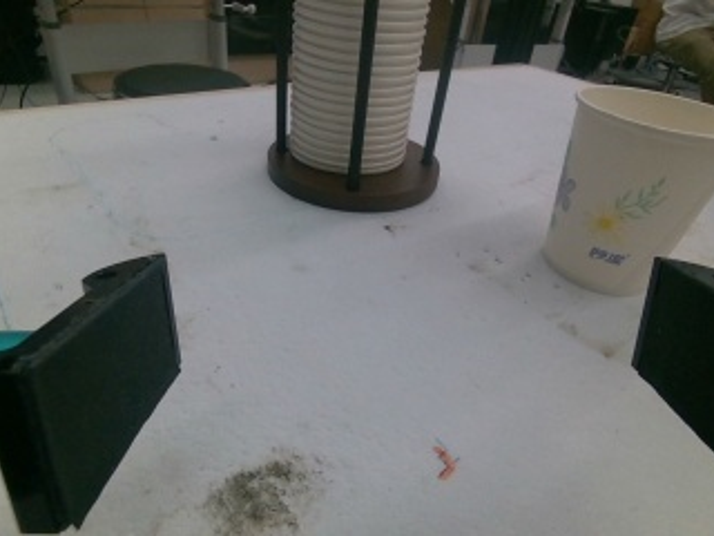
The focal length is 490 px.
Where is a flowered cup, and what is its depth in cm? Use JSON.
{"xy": [659, 146], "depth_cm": 18.5}
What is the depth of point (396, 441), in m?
0.15
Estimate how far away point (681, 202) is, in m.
0.20
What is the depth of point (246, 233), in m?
0.24
